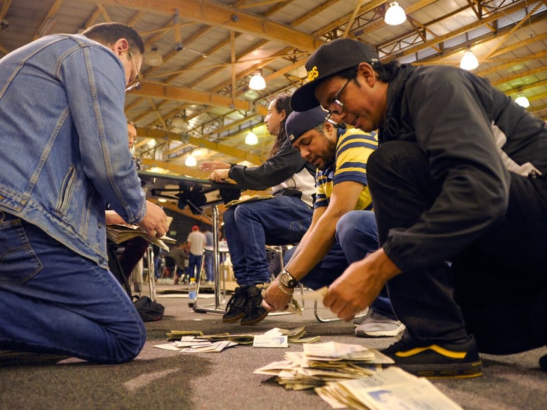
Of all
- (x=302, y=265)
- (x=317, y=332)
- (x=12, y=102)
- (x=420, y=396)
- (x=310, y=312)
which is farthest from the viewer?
(x=310, y=312)

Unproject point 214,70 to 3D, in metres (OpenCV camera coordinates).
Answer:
(-1.25, -2.84, 9.54)

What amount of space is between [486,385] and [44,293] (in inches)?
46.5

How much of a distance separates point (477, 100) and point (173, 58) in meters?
8.60

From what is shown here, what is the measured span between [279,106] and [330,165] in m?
0.85

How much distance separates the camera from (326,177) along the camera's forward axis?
7.02ft

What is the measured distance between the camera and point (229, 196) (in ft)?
9.13

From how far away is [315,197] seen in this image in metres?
2.67

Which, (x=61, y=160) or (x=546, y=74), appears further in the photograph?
(x=546, y=74)

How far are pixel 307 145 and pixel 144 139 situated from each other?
1333cm

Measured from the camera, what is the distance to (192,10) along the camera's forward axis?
21.3 ft

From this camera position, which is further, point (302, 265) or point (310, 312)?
point (310, 312)

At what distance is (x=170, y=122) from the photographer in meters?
12.9

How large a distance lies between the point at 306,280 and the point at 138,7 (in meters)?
5.08

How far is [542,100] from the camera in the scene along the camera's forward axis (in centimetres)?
1036

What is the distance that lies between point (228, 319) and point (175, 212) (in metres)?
19.3

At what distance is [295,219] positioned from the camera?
2.57 metres

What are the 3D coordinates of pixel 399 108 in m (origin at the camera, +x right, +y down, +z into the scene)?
(0.35, -0.27, 1.25)

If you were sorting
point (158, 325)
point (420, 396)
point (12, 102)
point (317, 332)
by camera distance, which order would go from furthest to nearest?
point (158, 325)
point (317, 332)
point (12, 102)
point (420, 396)

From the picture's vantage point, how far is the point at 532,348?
1.26 meters

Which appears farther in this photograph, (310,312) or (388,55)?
(388,55)

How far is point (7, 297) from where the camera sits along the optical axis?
125 centimetres

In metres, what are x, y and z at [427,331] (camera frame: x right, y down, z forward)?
(0.38, 0.31, 1.11)
